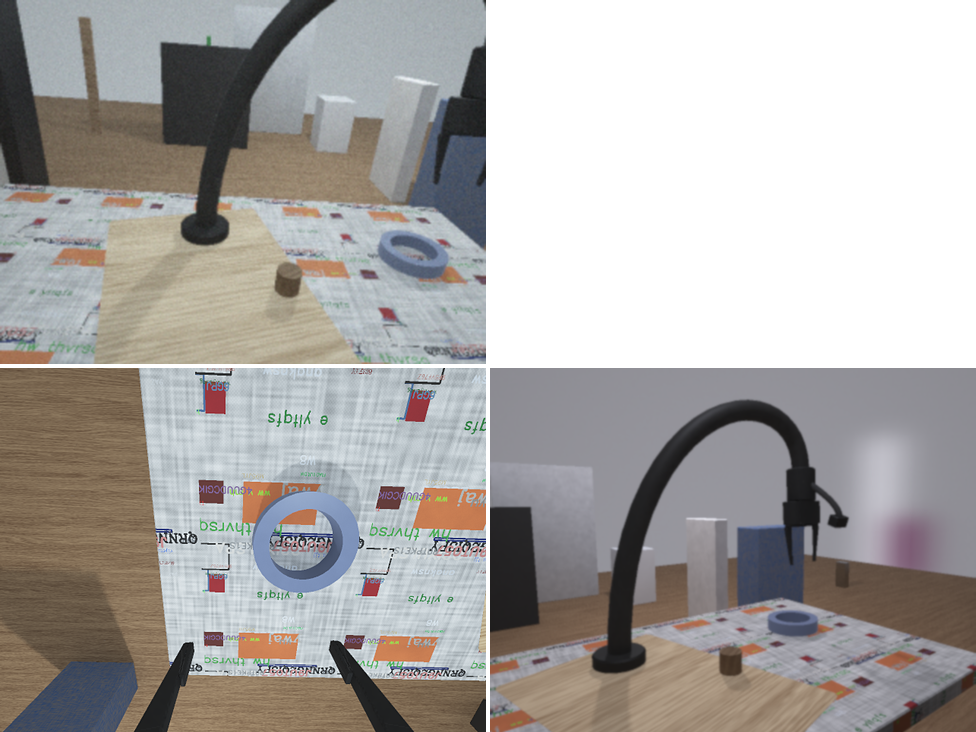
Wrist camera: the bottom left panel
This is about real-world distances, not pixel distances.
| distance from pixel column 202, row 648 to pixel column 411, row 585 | 11.1 in |
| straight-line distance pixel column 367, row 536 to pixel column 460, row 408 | 5.6 in |
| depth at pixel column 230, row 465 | 8.0 in |
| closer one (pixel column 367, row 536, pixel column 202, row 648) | pixel column 367, row 536 |
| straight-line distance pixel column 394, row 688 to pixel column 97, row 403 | 76.2 in |
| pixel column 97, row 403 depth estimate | 27.6 in |
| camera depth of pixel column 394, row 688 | 44.3 in |
